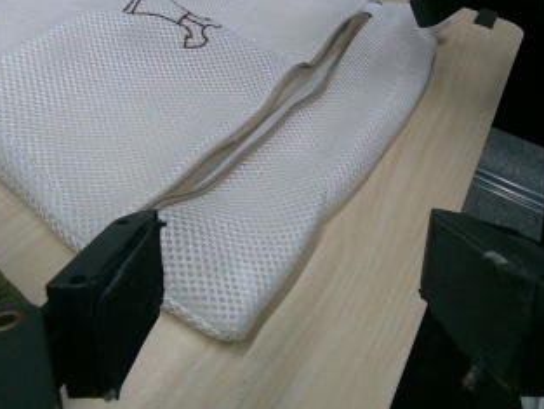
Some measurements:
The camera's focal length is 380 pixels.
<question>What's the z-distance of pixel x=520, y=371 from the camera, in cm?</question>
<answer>Around 6.8 cm.</answer>
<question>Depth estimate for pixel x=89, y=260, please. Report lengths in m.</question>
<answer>It's roughly 0.072 m from the lens.</answer>
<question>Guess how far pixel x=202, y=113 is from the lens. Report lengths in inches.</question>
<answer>Looks like 10.4 in.</answer>
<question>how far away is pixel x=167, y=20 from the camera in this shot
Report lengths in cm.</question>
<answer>It's roughly 30.1 cm from the lens.</answer>
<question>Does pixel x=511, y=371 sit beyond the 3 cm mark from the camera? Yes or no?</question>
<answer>Yes.</answer>
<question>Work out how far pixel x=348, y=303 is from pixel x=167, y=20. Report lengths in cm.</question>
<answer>Estimated: 25.7 cm.</answer>
